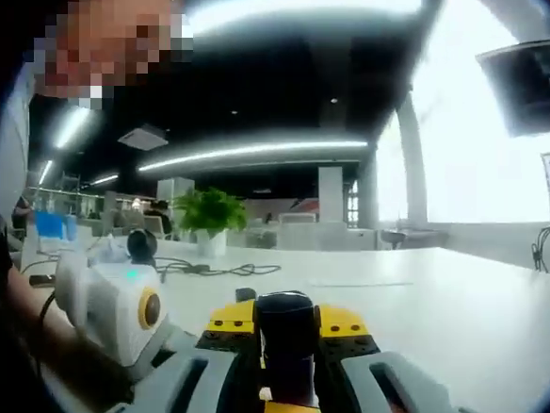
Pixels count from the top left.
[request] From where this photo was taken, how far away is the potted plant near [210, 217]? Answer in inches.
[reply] 32.0
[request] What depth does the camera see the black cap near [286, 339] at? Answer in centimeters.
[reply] 9.2
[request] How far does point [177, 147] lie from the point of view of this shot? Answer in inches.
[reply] 158.2
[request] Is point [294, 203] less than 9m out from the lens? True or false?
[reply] True
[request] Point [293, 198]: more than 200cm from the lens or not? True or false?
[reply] True
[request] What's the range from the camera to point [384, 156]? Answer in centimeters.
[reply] 331.6
